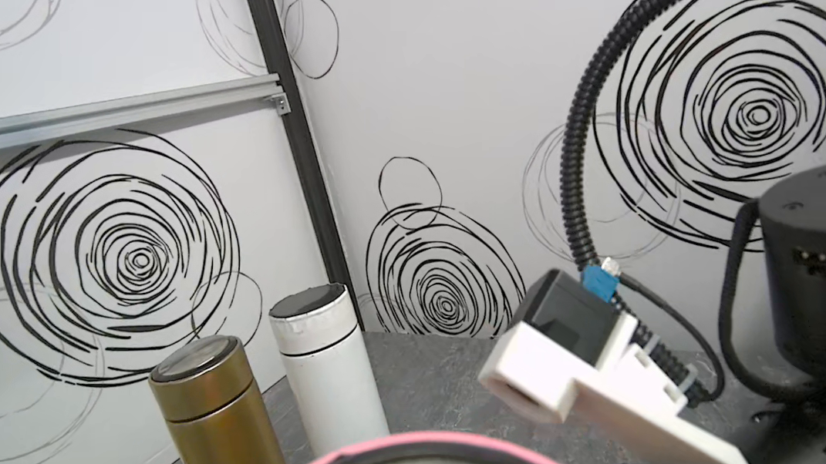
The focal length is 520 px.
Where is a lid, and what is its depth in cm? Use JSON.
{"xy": [205, 374], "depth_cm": 34.4}
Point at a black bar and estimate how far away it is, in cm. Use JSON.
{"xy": [308, 152], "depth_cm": 89.5}
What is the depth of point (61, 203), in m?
0.62
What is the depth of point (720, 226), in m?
0.61
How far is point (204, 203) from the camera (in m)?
0.77
